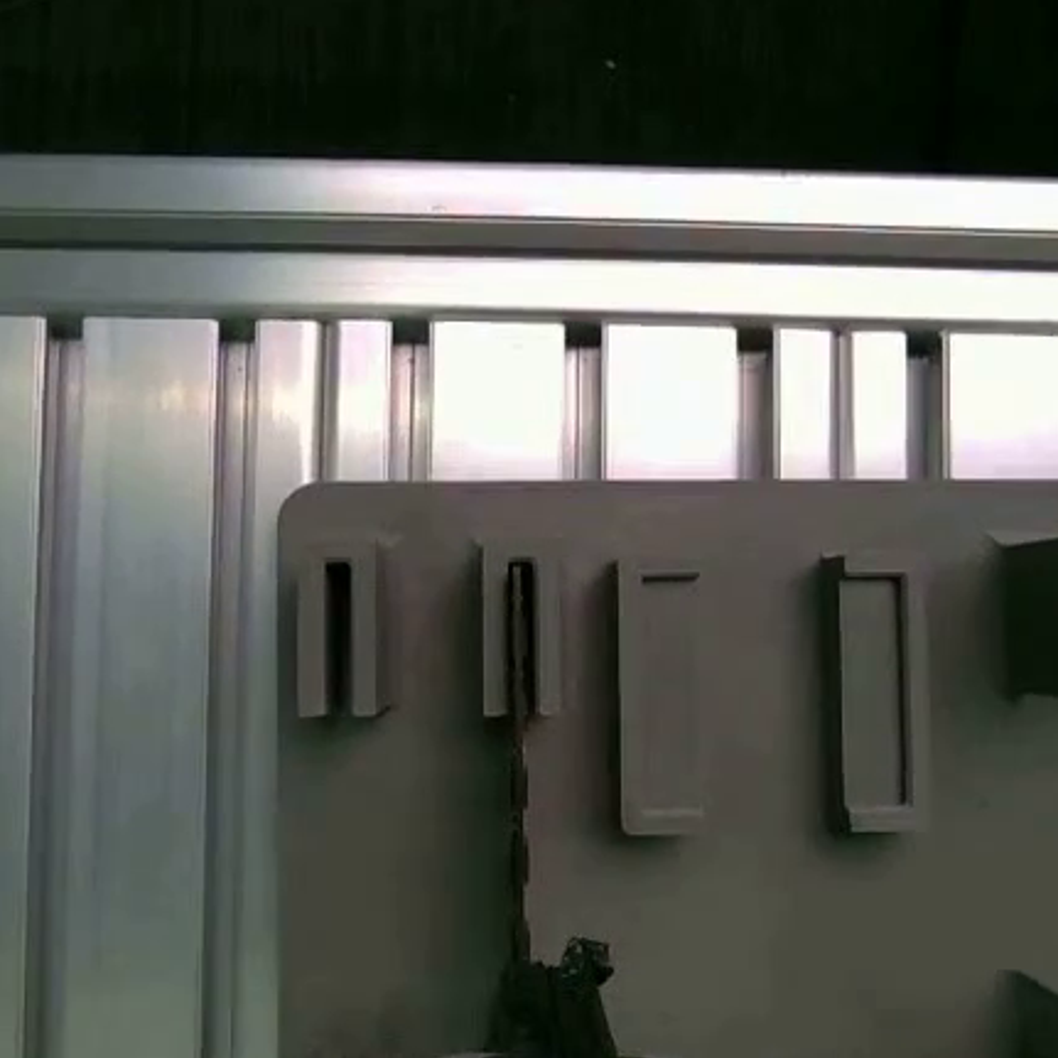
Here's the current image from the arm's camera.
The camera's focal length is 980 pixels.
[request] What length does the grey holder block seen at (872, 595) have?
[reply] approx. 2in
[request] The grey holder block seen at (872, 595) — depth?
[reply] approx. 8in
[request] 0.39in wide hole, the grey holder block seen at (872, 595) pass or not
[reply] no
